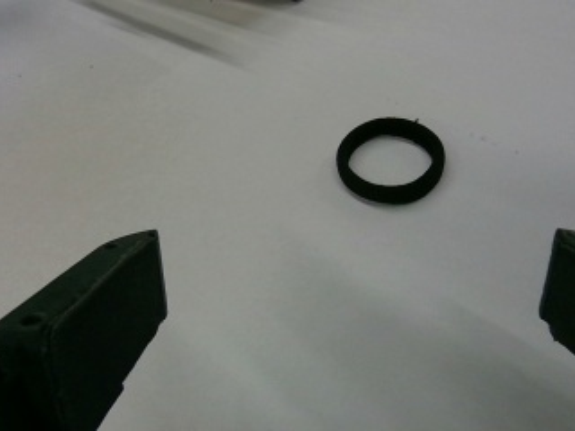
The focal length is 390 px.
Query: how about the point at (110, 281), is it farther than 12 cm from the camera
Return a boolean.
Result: false
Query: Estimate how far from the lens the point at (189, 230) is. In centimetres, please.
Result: 17
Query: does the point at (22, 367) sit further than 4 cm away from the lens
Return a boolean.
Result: true
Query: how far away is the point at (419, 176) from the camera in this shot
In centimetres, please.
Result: 15
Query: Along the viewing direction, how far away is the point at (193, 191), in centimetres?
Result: 19
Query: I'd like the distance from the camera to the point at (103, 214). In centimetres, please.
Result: 19
